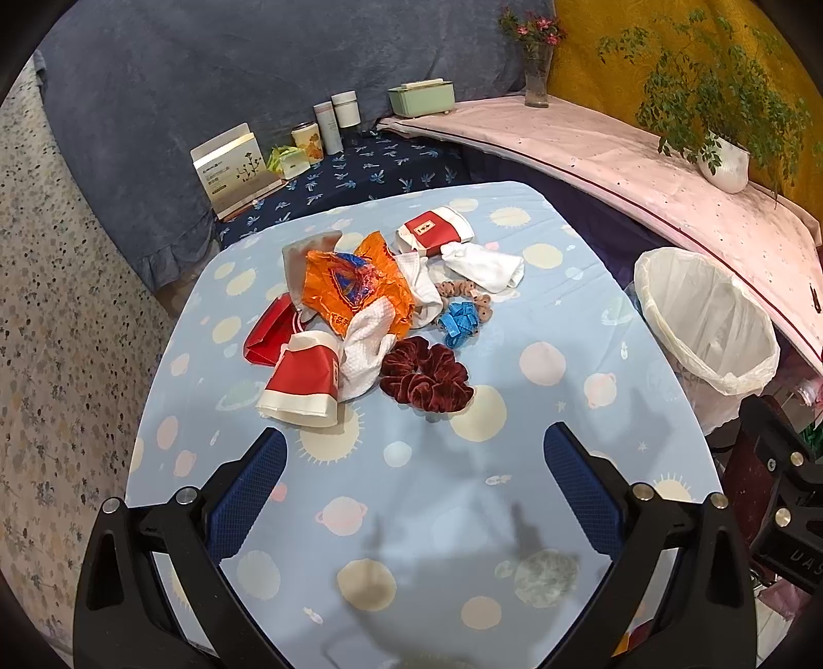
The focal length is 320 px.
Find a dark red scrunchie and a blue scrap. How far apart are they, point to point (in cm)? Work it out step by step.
Dark red scrunchie: at (425, 373), depth ~ 29.0 cm
Blue scrap: at (458, 322), depth ~ 30.1 cm
Gap in the image plane ~ 5.8 cm
Depth gap = 30.1 - 29.0 = 1.1 cm
Straight-line distance = sqrt(gap in the image plane**2 + depth gap**2) = sqrt(5.8**2 + 1.1**2) = 5.9 cm
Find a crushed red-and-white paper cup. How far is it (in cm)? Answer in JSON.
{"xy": [304, 381], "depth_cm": 27.8}
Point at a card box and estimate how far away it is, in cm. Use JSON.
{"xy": [232, 168], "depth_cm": 75.8}
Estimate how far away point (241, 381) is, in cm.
33.7
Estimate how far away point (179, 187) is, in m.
0.683
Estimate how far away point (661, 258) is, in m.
0.350
